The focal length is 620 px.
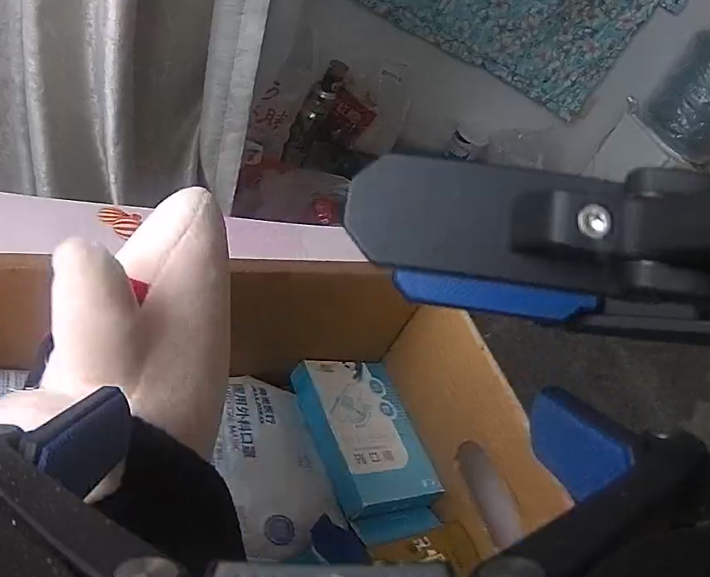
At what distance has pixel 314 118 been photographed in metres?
1.412

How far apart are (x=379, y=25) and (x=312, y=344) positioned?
1.252m

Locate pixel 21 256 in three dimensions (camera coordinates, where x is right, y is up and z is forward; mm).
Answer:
(-161, 13, 270)

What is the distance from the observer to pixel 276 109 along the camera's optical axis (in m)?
1.271

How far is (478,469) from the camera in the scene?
373 millimetres

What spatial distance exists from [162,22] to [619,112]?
1.684 m

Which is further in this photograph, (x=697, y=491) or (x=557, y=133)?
(x=557, y=133)

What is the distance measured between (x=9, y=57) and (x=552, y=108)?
1551 mm

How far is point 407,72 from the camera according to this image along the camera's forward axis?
5.183 feet

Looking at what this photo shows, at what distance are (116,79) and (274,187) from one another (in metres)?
0.528

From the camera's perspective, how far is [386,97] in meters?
1.594

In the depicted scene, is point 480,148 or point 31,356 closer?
point 31,356

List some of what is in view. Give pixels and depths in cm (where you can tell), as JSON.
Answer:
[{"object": "white packet", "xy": [264, 447], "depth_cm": 36.6}, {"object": "blue carton", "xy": [367, 438], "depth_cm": 39.5}, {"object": "pink plush toy", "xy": [168, 314]}, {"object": "open cardboard box", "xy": [434, 339], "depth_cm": 41.1}]

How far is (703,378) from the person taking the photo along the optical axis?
1.666 m

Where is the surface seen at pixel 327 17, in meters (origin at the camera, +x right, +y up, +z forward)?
(-0.063, 0.646, 1.385)

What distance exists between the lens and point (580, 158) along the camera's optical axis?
2.002 meters

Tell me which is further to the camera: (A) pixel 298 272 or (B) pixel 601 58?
(B) pixel 601 58

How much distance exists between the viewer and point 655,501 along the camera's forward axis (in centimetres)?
7.7
